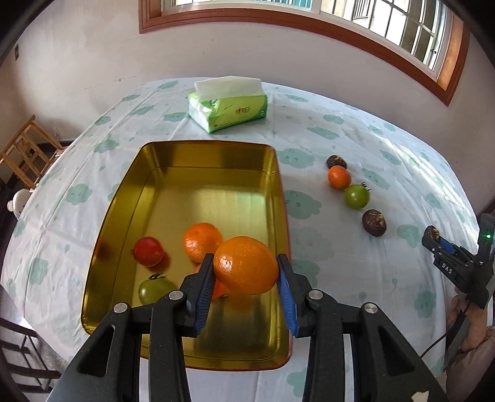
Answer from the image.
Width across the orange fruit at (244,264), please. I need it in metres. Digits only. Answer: 0.036
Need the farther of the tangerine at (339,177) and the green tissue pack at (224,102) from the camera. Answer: green tissue pack
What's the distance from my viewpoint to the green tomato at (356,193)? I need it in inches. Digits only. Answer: 8.9
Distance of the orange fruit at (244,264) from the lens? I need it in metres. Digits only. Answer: 0.100
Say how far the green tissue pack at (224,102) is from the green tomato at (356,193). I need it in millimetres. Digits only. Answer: 254
